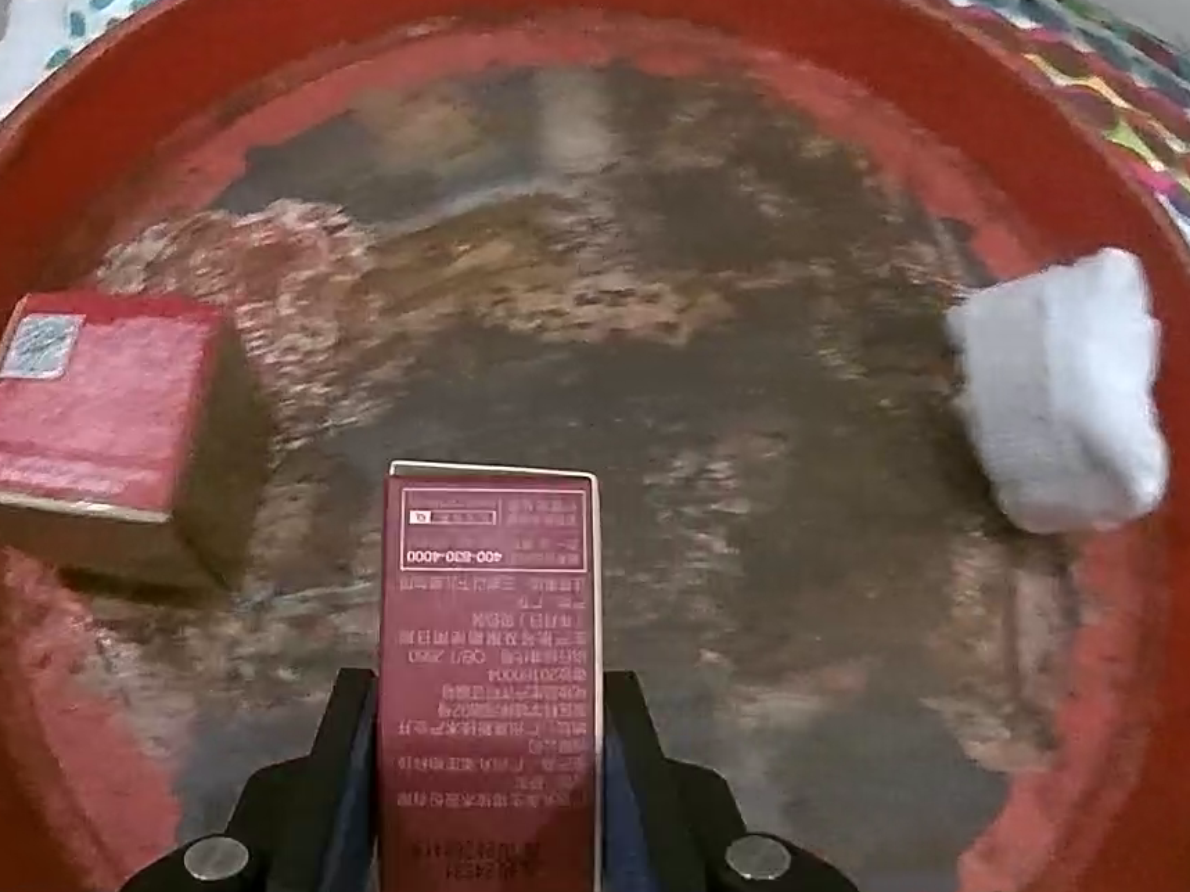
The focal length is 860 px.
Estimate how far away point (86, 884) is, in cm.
13.6
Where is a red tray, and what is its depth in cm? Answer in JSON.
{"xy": [657, 191], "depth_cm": 21.3}
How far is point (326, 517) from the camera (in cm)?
17.3
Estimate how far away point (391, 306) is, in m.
0.196
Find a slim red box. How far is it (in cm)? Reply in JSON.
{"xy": [488, 648], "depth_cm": 10.9}
